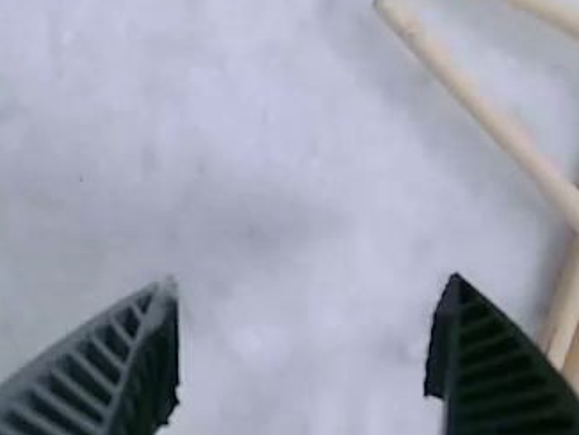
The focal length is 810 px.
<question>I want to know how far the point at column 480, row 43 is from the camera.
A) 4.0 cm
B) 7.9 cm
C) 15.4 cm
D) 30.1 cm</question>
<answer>C)</answer>
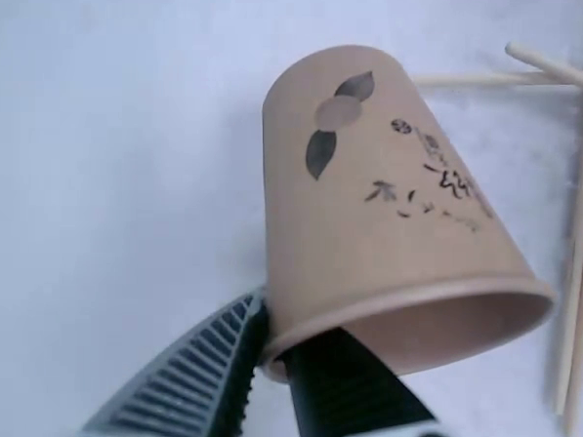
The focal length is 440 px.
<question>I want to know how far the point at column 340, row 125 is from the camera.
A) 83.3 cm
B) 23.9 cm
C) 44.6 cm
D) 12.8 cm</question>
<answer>D)</answer>
